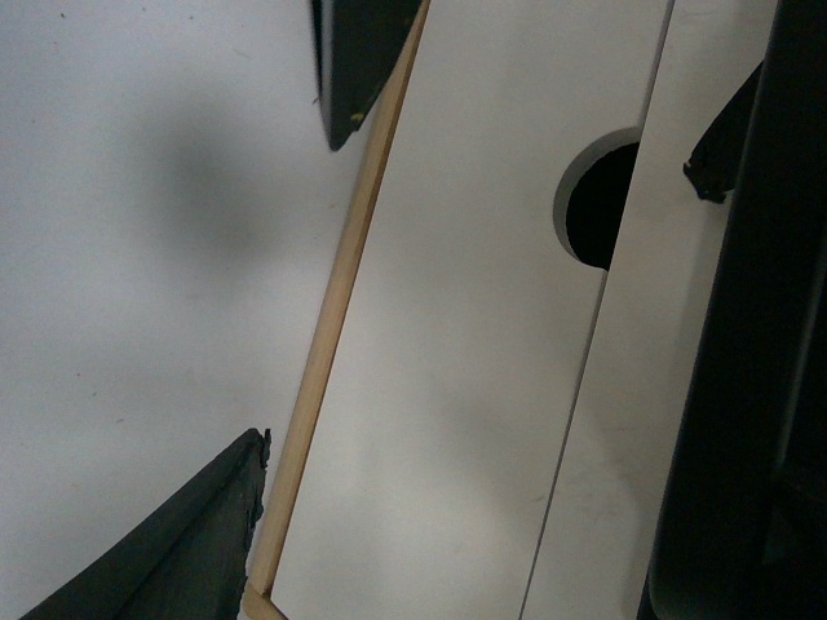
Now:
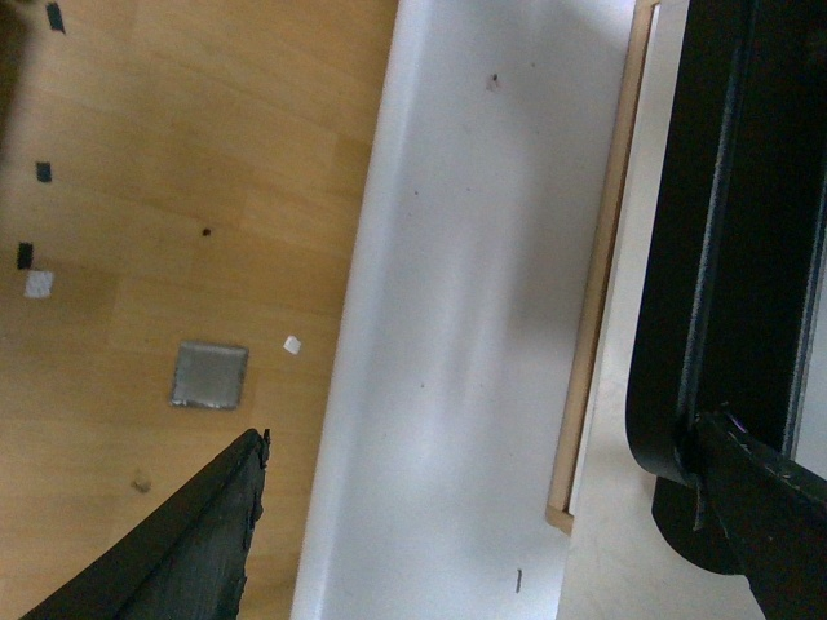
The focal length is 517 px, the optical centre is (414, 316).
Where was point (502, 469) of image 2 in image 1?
hidden
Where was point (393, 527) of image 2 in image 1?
out of view
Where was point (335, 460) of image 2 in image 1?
out of view
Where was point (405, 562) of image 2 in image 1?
out of view
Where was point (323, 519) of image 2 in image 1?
out of view
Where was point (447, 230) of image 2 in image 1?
[52, 99]
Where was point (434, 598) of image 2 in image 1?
out of view
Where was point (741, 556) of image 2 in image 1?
on the gripper
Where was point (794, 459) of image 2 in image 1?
on the gripper
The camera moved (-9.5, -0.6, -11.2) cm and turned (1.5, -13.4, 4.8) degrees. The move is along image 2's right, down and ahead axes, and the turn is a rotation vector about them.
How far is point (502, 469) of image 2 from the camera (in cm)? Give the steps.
Match in image 1: hidden, so can't triangulate
Depth by eye ~ 31.8 cm
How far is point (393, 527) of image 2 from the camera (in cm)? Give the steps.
Match in image 1: out of view, so can't triangulate
Depth by eye ~ 27.9 cm
